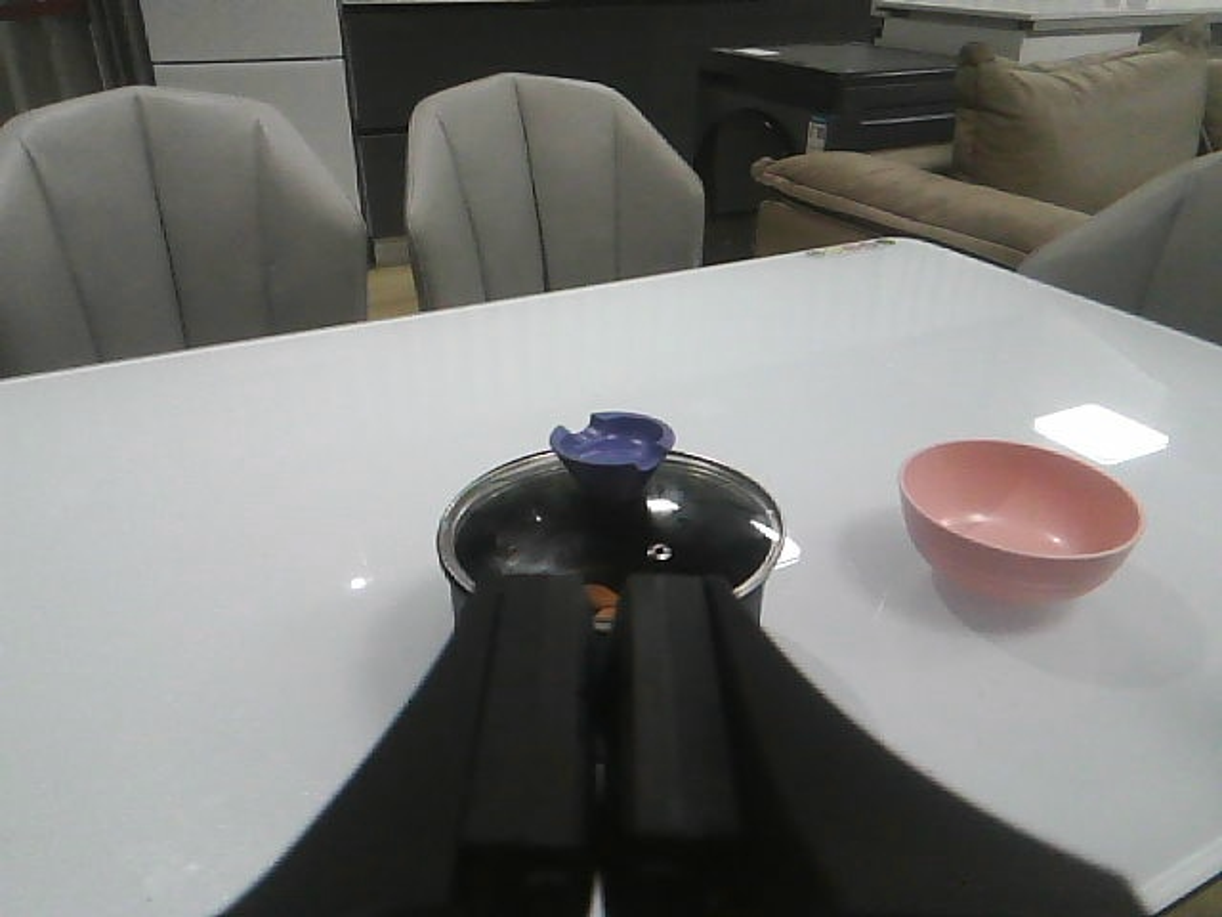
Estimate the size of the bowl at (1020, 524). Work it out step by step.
Physical size ≈ 12.8 cm
Opposite edges: (905, 521), (1142, 521)
Apparent size = 1142 − 905 = 237 px
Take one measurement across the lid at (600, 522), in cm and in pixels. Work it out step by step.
Physical size ≈ 17.0 cm
Opposite edges: (442, 519), (782, 526)
Apparent size = √((782 − 442)² + (526 − 519)²) = 340 px
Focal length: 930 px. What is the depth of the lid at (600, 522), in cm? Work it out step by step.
Depth = focal length × physical size / apparent size = 930 × 17.0 / 340 = 46.5 cm
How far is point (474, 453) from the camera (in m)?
0.713
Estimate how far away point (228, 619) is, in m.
0.539
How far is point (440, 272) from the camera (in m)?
1.315
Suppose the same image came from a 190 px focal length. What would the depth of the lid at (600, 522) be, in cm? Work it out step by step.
Depth = focal length × physical size / apparent size = 190 × 17.0 / 340 = 9.5 cm
